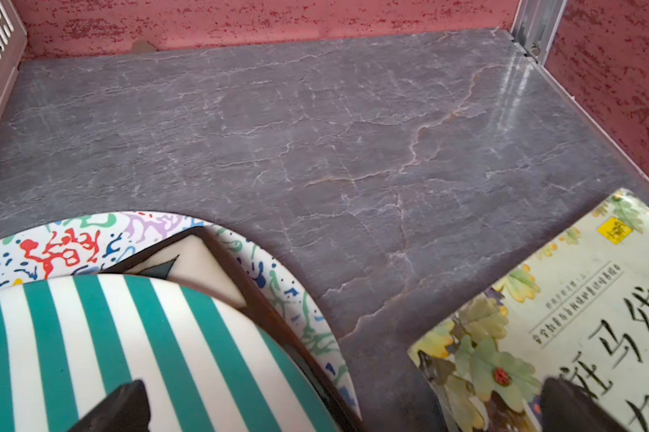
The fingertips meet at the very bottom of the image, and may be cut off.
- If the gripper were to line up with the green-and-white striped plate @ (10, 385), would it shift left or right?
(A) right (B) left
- B
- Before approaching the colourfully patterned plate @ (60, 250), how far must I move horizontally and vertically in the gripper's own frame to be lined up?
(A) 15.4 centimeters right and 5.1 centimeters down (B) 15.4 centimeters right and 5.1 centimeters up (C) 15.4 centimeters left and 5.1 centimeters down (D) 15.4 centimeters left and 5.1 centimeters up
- C
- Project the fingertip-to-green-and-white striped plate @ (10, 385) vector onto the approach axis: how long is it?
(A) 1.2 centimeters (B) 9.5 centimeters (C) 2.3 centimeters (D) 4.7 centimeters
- D
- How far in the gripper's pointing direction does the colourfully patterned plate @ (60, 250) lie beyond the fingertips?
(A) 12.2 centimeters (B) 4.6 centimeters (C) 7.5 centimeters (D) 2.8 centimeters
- A
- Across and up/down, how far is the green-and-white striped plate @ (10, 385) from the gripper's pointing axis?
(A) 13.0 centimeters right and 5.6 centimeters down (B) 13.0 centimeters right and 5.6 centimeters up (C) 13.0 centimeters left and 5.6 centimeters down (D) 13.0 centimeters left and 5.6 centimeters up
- C
